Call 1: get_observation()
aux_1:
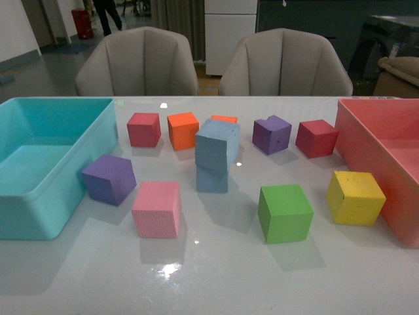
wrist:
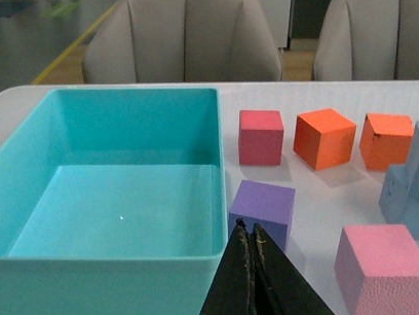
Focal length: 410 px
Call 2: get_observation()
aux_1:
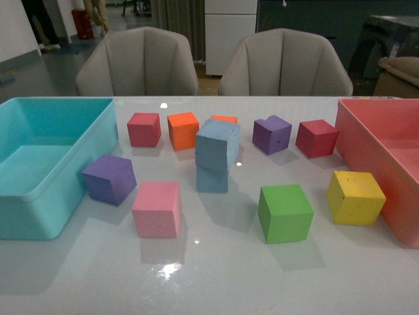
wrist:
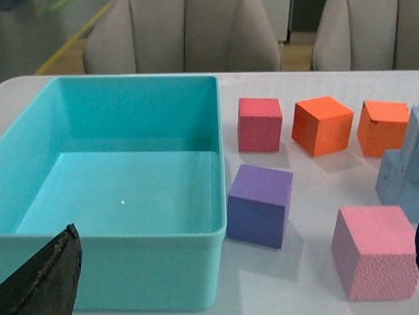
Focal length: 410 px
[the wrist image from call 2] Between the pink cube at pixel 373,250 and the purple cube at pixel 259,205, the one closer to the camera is the pink cube.
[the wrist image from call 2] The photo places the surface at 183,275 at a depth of 34.0 cm.
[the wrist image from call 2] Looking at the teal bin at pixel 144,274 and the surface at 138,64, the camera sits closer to the teal bin at pixel 144,274.
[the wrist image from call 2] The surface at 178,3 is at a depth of 101.9 cm.
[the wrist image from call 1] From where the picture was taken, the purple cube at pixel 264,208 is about 41.1 cm away.
